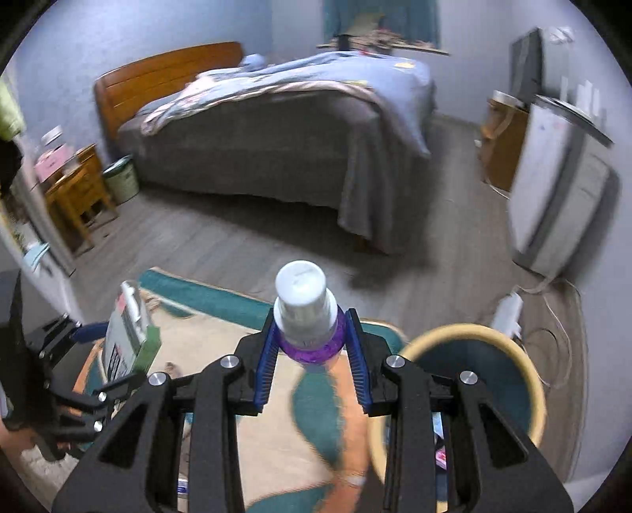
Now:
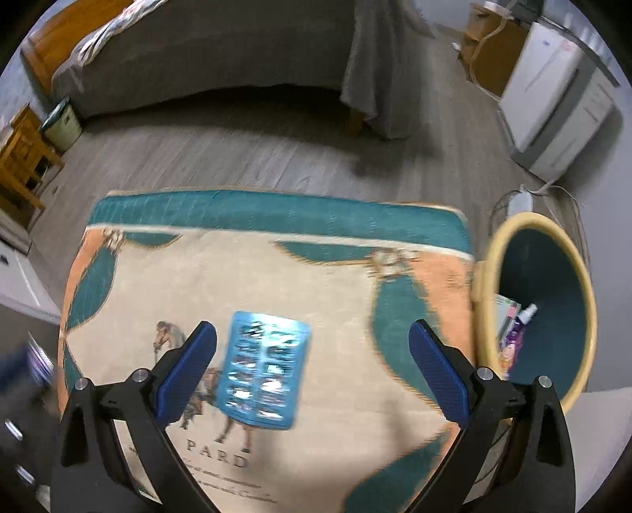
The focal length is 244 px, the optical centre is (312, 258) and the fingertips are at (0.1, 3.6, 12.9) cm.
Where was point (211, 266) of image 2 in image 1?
[207, 339]
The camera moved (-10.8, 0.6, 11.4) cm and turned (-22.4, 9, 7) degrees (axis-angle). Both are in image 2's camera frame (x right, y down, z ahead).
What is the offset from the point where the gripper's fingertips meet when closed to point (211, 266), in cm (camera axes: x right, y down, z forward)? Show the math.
Match in image 1: (207, 339)
Lens distortion: too large to triangulate
Depth by eye ≈ 22.2 cm
Right of the camera ≈ -9.9 cm
Down from the camera ≈ 0.8 cm
Offset = (right, down, depth) - fingertips = (-9.9, 0.8, 22.2) - (0.1, 3.6, 12.9) = (-10.0, -2.8, 9.3) cm
Between the fingers? no
